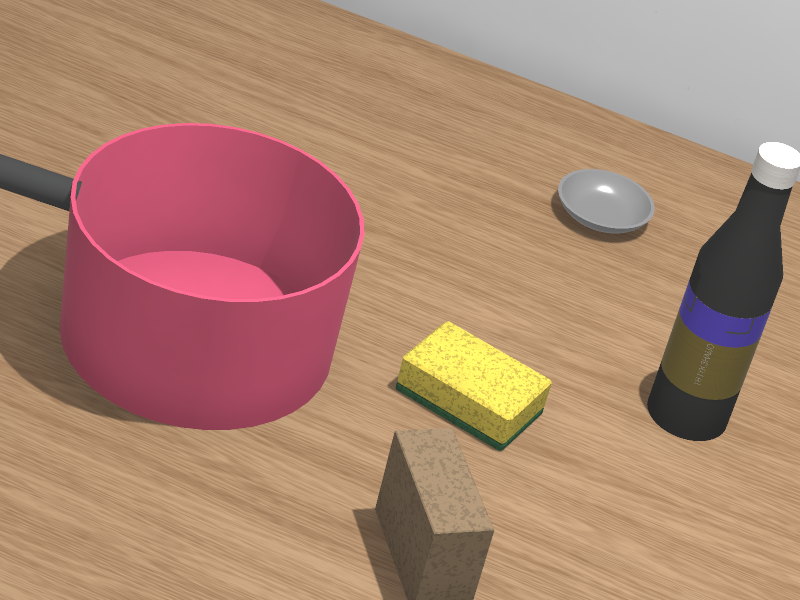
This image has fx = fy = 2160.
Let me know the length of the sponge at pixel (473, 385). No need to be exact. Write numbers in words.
ten centimetres
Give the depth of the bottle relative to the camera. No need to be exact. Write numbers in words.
one hundred forty-seven centimetres
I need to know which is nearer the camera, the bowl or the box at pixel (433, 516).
the box
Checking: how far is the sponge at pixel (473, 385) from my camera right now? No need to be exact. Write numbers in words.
one hundred fifty centimetres
